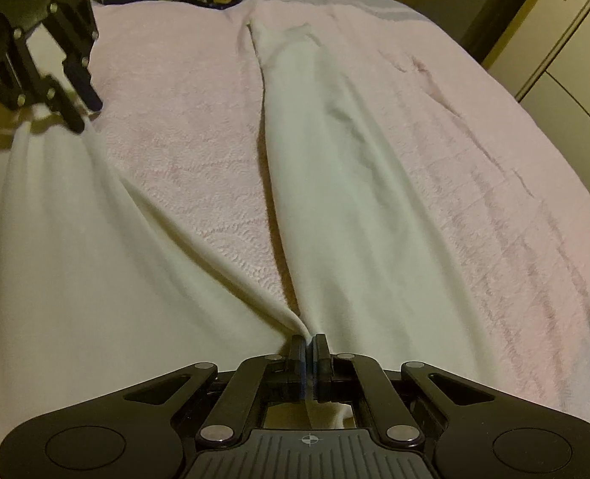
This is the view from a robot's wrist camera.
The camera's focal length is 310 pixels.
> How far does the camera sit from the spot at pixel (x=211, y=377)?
8 centimeters
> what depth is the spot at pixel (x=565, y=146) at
109 centimeters
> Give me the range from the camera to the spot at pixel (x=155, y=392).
7 centimeters
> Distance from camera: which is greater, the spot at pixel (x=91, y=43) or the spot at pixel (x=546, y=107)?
The spot at pixel (x=546, y=107)
